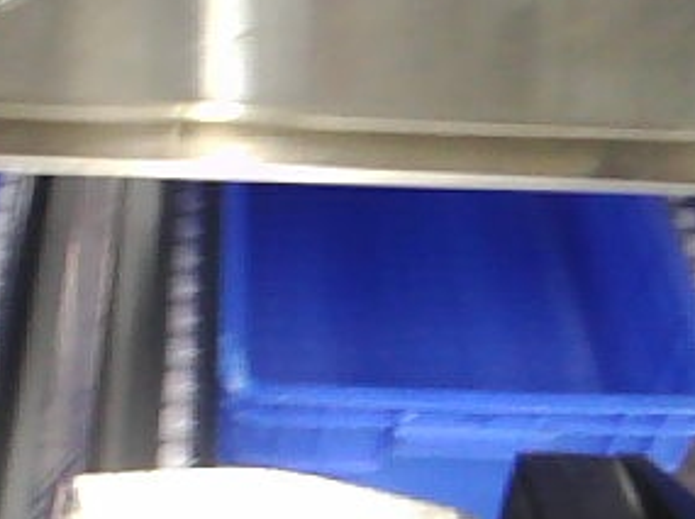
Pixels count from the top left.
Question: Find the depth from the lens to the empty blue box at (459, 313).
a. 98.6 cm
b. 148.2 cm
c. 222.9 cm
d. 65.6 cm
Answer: a. 98.6 cm

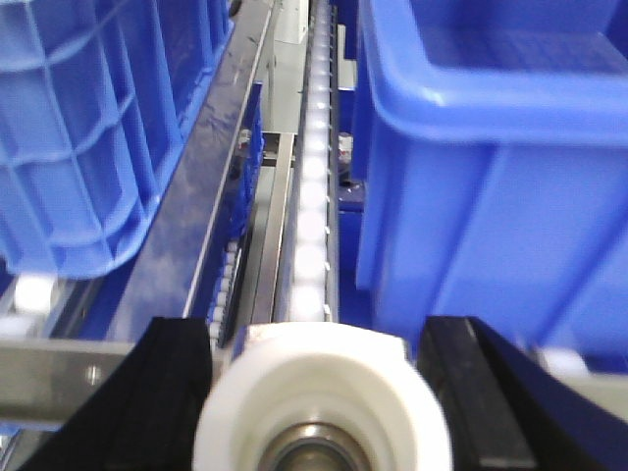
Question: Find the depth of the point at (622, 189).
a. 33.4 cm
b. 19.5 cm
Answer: b. 19.5 cm

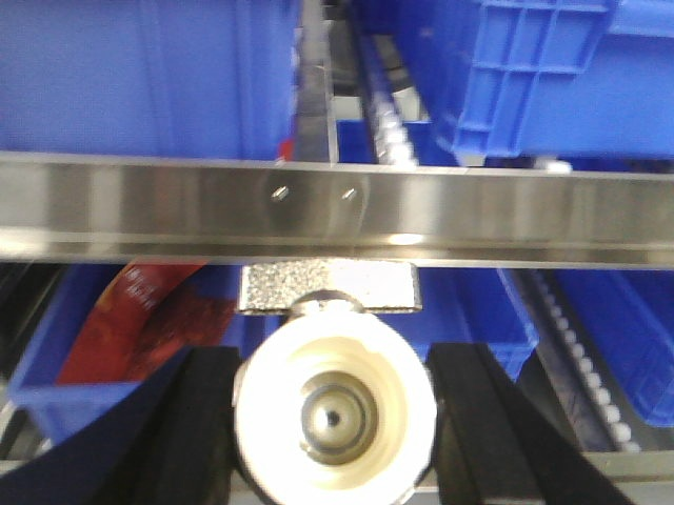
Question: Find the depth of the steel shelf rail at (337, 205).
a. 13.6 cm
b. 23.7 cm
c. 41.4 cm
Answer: c. 41.4 cm

